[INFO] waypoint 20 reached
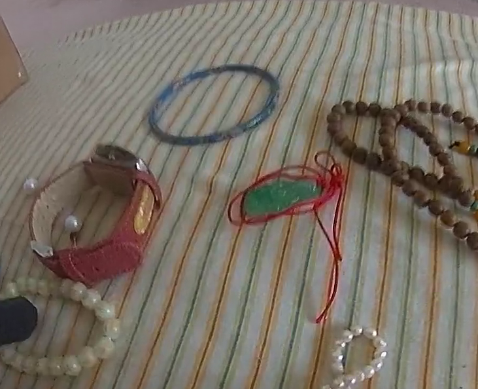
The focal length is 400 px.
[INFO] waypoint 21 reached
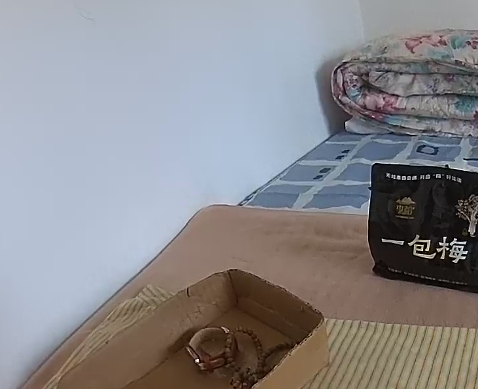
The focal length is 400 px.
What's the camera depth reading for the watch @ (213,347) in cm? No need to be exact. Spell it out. Forty-four centimetres
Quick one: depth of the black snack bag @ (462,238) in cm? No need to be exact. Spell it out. Forty-three centimetres
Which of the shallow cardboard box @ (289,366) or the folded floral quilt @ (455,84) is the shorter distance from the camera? The shallow cardboard box
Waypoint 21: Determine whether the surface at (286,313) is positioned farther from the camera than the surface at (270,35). No
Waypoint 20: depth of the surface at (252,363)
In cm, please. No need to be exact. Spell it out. Twelve centimetres
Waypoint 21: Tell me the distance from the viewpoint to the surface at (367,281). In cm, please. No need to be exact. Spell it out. Fifty centimetres
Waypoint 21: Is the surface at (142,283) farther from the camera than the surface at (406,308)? Yes
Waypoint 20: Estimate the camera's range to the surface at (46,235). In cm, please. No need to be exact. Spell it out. Seventeen centimetres
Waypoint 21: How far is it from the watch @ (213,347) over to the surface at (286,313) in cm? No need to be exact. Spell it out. Ten centimetres
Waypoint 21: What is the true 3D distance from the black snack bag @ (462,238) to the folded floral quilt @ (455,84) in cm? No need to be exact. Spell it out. Seventy-nine centimetres
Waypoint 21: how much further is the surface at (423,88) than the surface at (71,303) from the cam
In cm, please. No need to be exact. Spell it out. Fifty centimetres
